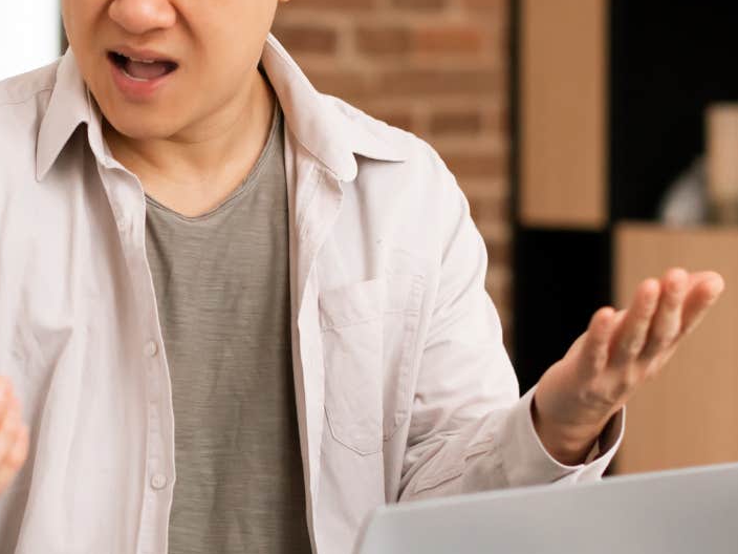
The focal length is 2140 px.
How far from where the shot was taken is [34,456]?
65.7 inches

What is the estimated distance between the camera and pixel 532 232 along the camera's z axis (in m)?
4.56

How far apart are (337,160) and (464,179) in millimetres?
2626

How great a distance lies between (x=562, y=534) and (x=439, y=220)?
0.52 m

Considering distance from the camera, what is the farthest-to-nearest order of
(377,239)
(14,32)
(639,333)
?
(14,32) → (377,239) → (639,333)

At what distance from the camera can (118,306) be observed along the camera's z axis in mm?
1723

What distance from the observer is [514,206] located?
4.56 metres

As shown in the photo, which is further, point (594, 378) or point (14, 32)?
point (14, 32)

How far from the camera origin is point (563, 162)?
14.5 ft

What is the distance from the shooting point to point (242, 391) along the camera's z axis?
5.85 ft

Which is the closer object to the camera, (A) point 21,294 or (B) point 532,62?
(A) point 21,294

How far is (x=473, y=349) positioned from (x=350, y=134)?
22 cm

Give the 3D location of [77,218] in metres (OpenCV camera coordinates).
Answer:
(-0.24, -0.05, 1.73)

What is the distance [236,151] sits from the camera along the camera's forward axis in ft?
6.13

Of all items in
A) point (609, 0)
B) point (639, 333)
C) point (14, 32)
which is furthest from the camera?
point (14, 32)

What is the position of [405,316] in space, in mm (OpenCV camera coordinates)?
(31, 34, 1868)

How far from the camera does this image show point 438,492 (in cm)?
185

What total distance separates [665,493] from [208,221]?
1.67 feet

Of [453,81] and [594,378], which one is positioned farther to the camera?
[453,81]

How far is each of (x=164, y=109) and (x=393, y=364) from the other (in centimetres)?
31

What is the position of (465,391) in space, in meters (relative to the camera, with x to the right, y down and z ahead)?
(0.08, 0.10, 1.89)

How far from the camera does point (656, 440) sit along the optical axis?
419 cm

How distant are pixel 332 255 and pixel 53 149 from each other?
0.88 feet
